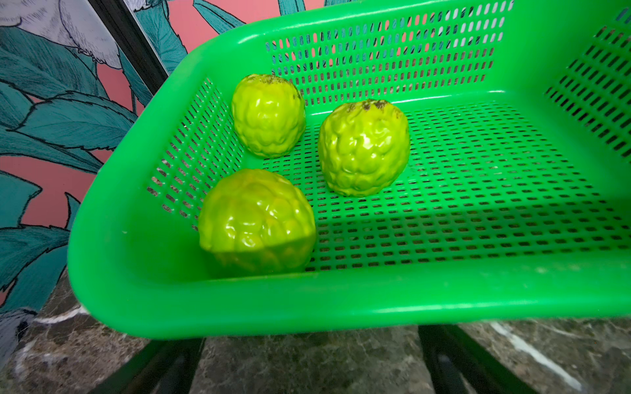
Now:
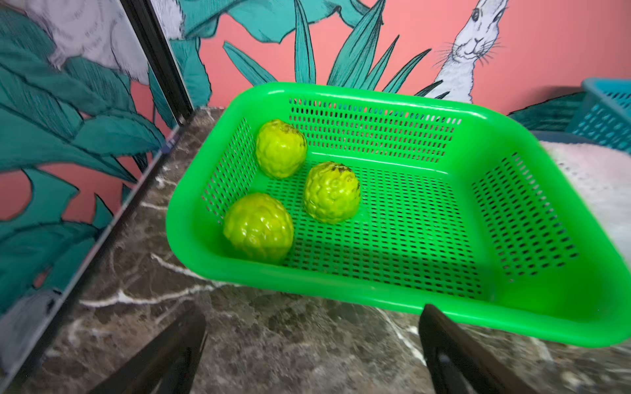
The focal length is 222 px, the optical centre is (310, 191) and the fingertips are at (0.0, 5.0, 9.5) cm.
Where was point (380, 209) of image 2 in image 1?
[427, 158]
